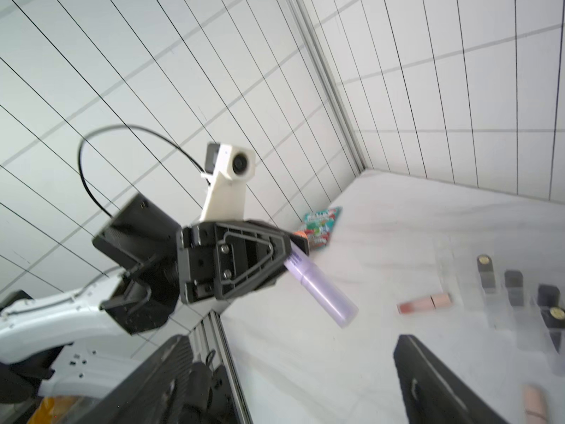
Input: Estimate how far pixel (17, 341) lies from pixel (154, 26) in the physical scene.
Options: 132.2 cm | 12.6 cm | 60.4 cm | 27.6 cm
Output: 60.4 cm
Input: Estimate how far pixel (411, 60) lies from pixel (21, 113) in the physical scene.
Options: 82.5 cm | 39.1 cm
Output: 82.5 cm
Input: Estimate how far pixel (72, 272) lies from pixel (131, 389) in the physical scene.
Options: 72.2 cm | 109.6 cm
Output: 72.2 cm
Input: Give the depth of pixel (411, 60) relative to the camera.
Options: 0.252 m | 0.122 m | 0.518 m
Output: 0.518 m
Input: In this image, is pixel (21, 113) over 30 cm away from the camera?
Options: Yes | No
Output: Yes
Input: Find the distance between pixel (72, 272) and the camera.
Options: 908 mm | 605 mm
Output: 605 mm
